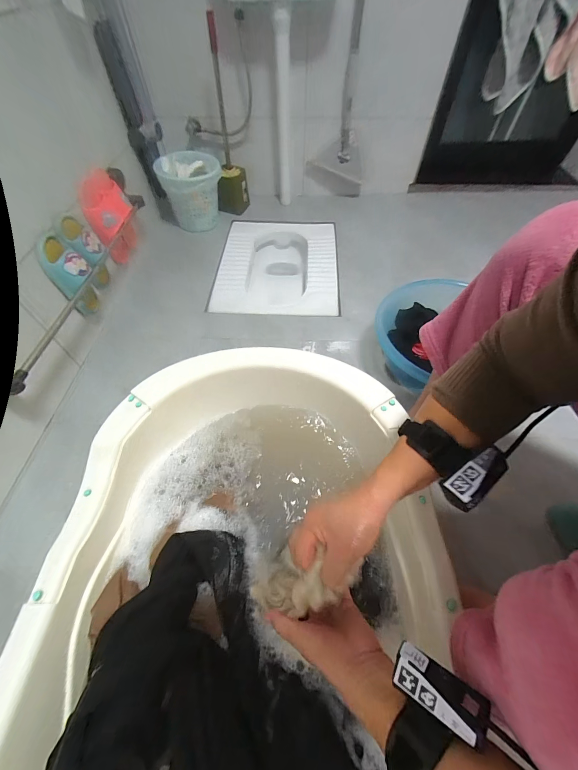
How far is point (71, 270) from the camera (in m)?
0.746
